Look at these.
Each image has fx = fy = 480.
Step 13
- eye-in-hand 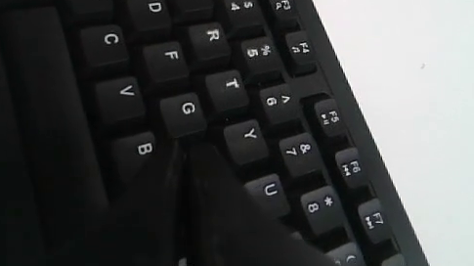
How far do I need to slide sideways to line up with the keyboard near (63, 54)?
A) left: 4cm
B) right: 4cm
A
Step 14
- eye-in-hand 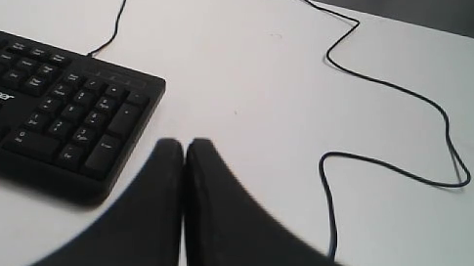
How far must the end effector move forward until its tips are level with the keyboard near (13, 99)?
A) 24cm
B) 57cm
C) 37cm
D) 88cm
A
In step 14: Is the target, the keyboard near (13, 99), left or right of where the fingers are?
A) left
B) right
A
